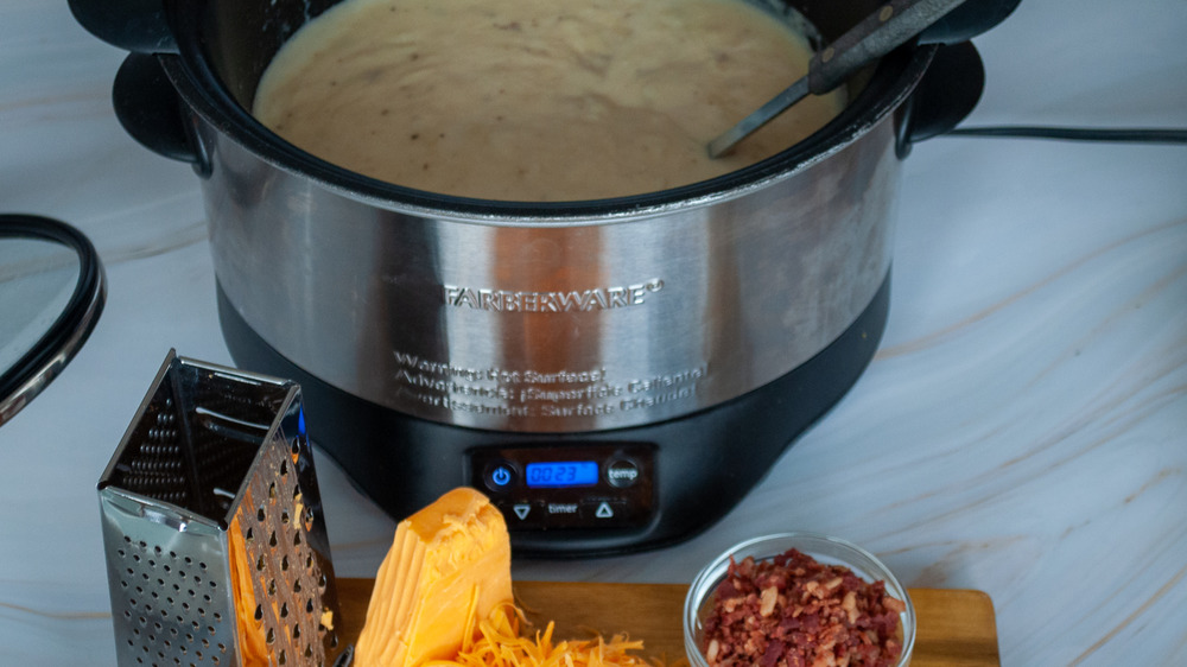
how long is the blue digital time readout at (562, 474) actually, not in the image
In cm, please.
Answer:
3.1 cm.
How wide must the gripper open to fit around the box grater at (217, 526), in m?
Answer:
I'd estimate 0.090 m.
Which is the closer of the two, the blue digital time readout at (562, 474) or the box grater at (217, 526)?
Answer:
The box grater, I think.
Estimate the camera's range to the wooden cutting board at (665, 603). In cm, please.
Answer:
It's 88.7 cm away.
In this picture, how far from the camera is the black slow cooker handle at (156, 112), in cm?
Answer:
The black slow cooker handle at (156, 112) sits about 87.6 cm away.
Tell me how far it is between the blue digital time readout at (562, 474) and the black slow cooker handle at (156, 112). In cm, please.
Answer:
Around 24.5 cm.
